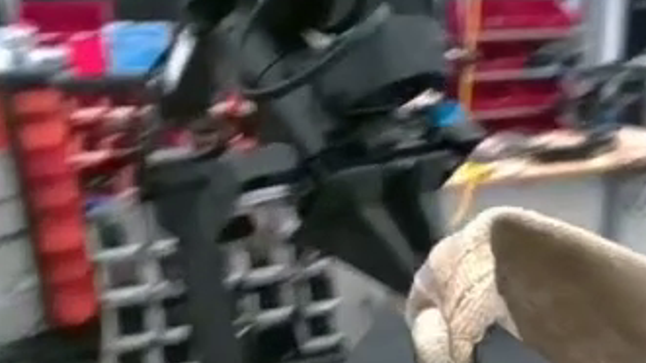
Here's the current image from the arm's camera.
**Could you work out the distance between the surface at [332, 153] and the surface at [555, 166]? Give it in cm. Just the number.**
241

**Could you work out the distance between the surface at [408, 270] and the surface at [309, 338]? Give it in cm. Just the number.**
220

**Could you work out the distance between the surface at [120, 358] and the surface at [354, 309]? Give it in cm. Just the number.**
115

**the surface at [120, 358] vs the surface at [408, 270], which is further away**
surface at [120, 358]

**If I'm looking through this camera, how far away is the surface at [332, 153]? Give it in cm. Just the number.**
33

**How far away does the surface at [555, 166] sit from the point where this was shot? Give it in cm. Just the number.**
254

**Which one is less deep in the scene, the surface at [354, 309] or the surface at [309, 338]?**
surface at [309, 338]

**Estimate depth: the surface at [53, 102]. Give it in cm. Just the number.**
245

